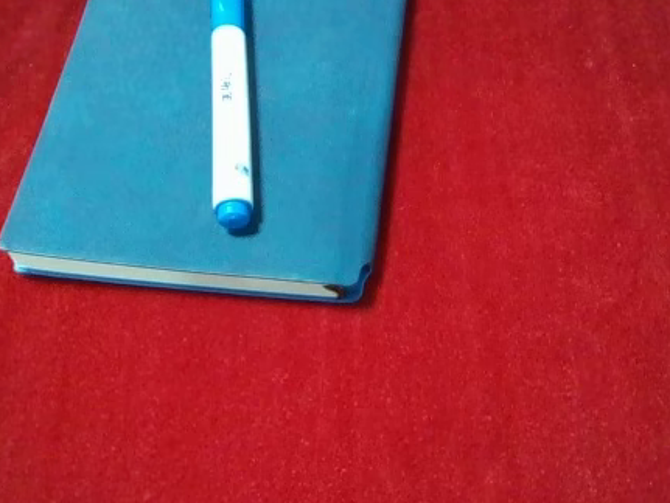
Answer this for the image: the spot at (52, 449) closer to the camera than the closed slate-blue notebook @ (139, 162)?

yes

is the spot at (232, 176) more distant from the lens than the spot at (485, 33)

no

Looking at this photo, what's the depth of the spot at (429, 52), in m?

0.460 m

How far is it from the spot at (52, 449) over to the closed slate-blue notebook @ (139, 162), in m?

0.127 m

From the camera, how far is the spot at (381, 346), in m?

0.371 m

